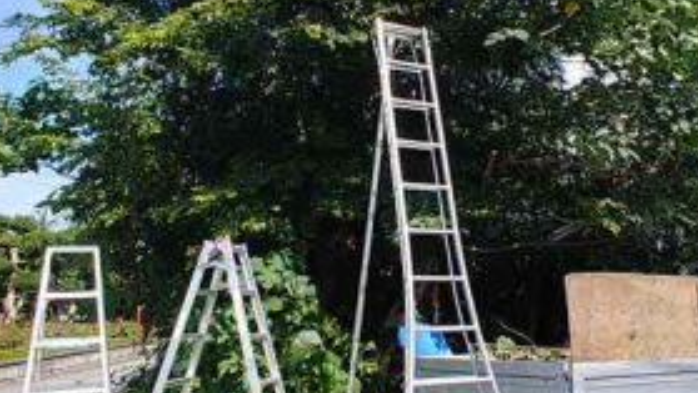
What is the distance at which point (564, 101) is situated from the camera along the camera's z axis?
8.59 metres

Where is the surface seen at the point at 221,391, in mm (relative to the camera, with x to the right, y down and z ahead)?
(-1055, 1638, 7408)

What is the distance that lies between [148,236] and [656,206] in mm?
5360

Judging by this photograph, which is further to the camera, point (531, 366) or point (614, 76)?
point (614, 76)

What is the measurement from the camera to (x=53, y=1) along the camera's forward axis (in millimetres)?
9310

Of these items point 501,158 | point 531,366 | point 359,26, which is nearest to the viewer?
point 531,366

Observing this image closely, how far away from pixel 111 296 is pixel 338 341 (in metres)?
3.38

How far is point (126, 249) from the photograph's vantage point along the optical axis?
30.8ft

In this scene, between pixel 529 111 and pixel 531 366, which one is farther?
pixel 529 111

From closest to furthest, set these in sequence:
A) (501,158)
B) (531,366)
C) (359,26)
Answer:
(531,366) → (359,26) → (501,158)

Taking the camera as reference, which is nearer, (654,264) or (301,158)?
(301,158)

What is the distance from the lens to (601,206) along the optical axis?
28.2ft

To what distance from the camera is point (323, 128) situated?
835cm

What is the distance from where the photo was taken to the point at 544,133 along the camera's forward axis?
8.66 m

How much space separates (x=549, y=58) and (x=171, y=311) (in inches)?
182

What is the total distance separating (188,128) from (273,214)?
1562 mm

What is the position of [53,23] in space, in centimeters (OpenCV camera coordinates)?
(-303, -179, 927)

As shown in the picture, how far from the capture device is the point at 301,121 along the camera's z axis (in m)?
8.62

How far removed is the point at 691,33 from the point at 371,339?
4282 mm

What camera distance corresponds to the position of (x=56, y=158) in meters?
9.07

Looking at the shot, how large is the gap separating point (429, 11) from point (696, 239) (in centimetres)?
472

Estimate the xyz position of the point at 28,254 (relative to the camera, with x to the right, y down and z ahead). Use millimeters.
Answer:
(-10786, 1949, 30555)

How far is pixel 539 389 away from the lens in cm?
580
